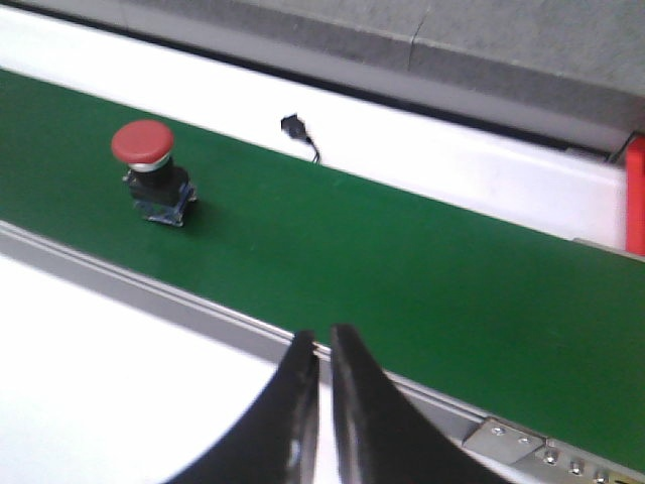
Guess how far the spot at [227, 160] is from the lens. I need it in mm. Reply in plain English.
Around 408 millimetres.

Give me the range from the camera to the spot at [378, 310]. I need it in mm. Reply in plain English.
The spot at [378, 310] sits about 331 millimetres away.

What's the distance to the spot at [416, 131] from the camera position (mm)? Reply in plain English.
Somewhere near 531 millimetres.

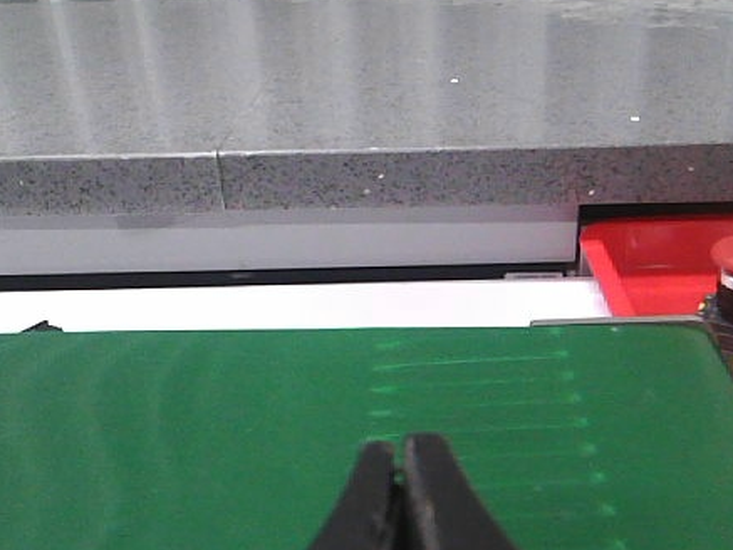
Guess how far the spot at [280, 352] is from the lens. I need it in mm. Reply in plain English.
Around 348 millimetres.

Give me the range from the camera to the spot at [470, 309]. I need it in mm. Reply in plain English.
The spot at [470, 309] sits about 513 millimetres away.

What's the distance to the spot at [197, 398] from the camera position (mm)? Reply in plain English.
Somewhere near 324 millimetres.

